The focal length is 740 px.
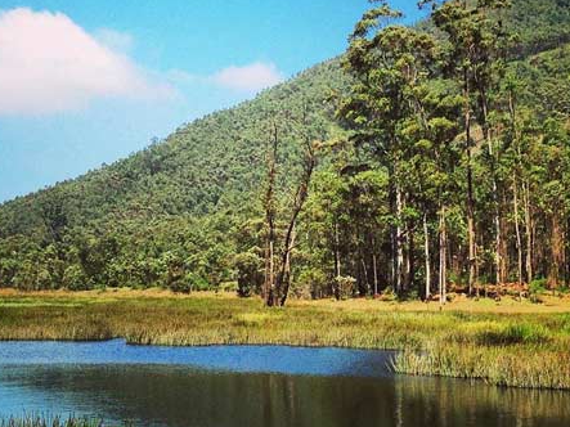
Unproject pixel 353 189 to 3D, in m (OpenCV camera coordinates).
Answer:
(5.58, -1.96, 60.55)

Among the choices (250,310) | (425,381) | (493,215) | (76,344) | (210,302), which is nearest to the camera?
(425,381)

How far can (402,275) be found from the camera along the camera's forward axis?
57268mm

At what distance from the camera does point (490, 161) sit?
59.1m

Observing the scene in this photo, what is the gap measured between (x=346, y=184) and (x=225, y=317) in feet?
65.7

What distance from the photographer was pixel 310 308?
161 feet

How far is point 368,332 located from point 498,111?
3738 cm

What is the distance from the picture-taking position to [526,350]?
24822 mm

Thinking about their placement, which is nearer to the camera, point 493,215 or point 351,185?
point 351,185

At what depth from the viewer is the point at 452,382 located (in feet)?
79.7

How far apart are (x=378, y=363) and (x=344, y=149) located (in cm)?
4650

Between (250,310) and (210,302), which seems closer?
(250,310)

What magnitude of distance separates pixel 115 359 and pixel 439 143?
3194 cm

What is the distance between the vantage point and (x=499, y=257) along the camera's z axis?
56000 millimetres

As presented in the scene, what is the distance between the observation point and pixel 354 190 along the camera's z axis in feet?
200

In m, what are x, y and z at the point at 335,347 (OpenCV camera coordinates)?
(2.27, 6.05, 33.73)

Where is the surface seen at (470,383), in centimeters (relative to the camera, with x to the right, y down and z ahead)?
(595, 546, 2400)

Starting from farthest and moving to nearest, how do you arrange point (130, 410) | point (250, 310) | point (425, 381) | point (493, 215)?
1. point (493, 215)
2. point (250, 310)
3. point (425, 381)
4. point (130, 410)

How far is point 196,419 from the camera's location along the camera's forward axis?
61.6 feet

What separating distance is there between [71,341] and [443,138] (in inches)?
1187

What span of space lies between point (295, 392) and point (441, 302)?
2706 centimetres

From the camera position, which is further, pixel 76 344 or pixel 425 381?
pixel 76 344

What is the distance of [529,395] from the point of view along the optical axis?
71.7 feet
